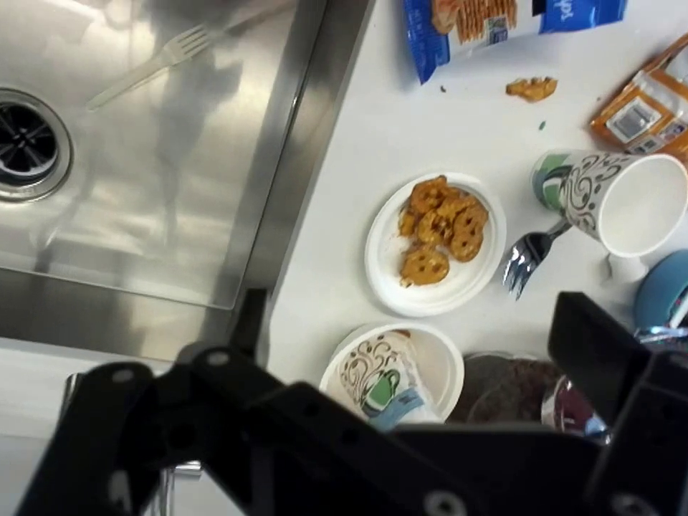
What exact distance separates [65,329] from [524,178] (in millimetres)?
491

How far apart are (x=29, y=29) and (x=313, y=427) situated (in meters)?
0.590

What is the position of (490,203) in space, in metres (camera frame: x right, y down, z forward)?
(0.144, -0.054, 0.531)

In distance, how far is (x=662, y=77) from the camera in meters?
0.533

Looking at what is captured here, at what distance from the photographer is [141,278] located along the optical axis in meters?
0.619

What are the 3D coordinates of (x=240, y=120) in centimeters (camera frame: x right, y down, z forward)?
(-12.0, -15.9, 60.0)

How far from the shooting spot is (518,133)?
534 millimetres

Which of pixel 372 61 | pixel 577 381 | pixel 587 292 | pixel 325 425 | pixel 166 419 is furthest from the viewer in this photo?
pixel 587 292

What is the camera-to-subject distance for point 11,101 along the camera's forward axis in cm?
53.0

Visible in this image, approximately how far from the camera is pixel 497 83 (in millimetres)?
507

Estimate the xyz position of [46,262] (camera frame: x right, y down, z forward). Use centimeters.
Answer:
(-34.3, 0.5, 58.6)

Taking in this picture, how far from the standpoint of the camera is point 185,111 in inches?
22.81

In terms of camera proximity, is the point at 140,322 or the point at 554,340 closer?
the point at 554,340

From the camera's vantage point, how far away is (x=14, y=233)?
56.9 centimetres

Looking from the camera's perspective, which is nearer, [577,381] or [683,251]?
[577,381]

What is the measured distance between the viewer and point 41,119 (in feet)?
1.790

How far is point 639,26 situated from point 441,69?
0.688 ft

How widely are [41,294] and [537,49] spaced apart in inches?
22.41

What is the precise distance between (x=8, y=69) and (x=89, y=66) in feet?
0.257

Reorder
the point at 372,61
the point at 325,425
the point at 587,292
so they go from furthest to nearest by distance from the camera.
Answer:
the point at 587,292 → the point at 372,61 → the point at 325,425

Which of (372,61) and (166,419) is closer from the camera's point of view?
(166,419)

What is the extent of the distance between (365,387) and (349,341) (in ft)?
0.157

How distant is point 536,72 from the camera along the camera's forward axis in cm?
51.5
